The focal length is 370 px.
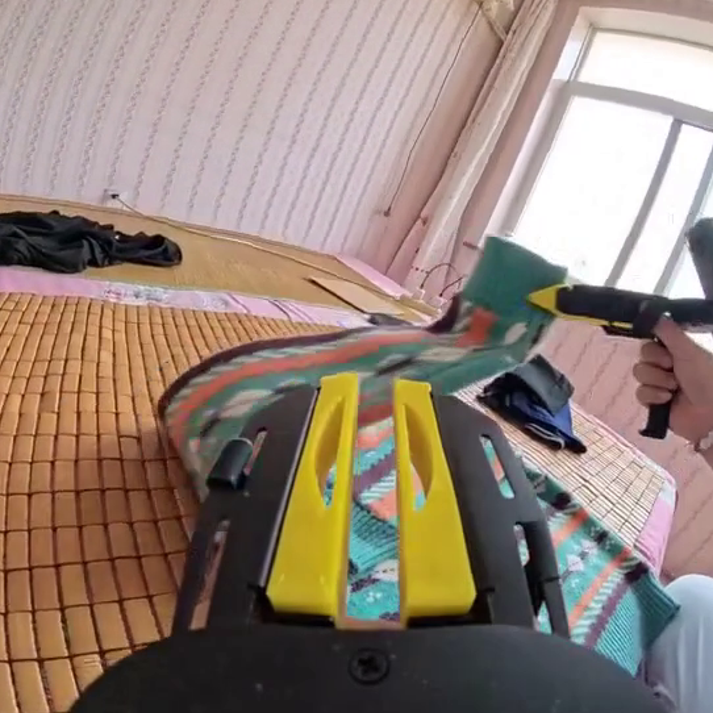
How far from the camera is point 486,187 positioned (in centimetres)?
249.4

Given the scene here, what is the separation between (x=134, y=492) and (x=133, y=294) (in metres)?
0.664

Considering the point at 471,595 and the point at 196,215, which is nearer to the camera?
the point at 471,595

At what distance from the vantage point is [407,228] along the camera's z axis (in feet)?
9.103

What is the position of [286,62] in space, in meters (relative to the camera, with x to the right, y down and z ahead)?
(-0.425, -1.666, 1.712)

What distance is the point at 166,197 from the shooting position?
179.4 centimetres

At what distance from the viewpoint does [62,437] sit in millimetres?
388

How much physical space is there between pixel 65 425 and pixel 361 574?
428 mm

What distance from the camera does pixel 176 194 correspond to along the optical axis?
71.54 inches

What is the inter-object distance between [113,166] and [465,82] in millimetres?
2447

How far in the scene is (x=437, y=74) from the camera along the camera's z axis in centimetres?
217.7

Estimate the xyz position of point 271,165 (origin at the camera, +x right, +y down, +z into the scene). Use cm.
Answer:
(-51.4, -113.4, 202.0)

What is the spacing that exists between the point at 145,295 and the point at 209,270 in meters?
0.384

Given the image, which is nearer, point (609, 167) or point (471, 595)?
point (471, 595)

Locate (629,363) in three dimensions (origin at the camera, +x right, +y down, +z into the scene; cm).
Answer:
(153.5, 2.5, 173.9)

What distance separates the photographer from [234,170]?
1.926 metres

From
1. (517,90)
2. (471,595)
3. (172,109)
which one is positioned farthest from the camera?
(517,90)

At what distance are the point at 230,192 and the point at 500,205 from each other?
1852mm

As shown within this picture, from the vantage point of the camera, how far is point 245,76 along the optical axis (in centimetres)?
165.5

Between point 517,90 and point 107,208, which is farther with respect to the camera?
point 517,90

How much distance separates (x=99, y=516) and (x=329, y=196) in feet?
7.701

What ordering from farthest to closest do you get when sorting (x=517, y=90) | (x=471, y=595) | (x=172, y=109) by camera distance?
(x=517, y=90) → (x=172, y=109) → (x=471, y=595)

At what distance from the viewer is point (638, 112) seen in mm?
1834
